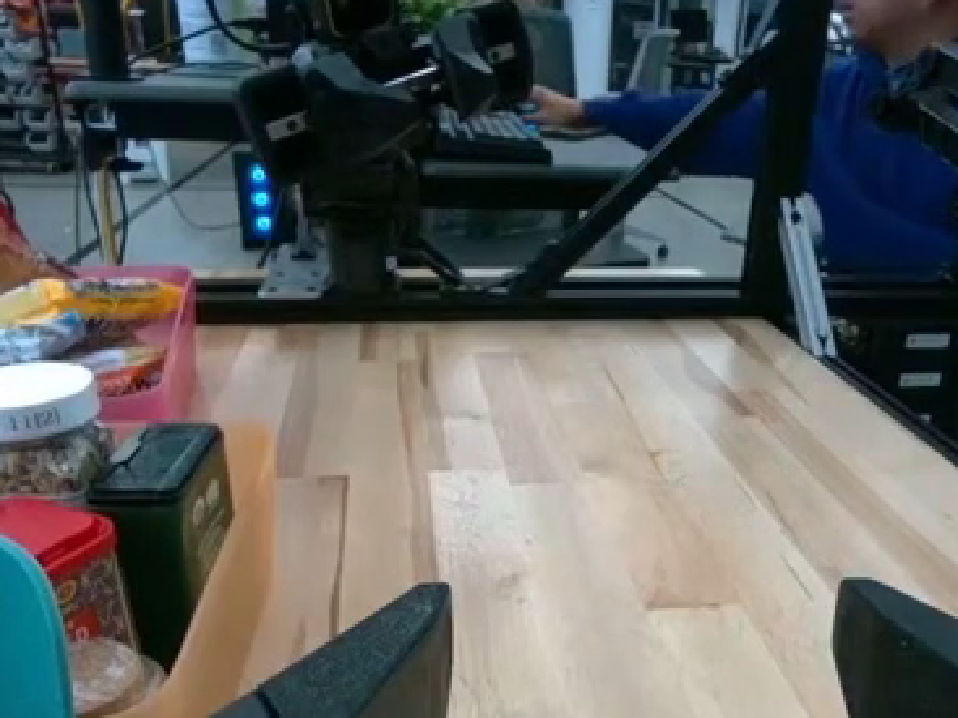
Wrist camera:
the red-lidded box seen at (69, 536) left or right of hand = left
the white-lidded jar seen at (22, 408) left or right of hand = left
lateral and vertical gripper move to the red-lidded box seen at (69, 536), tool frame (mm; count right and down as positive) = (-161, 50)
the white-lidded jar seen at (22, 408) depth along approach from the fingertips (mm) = 166
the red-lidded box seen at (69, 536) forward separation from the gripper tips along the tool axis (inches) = 5.2
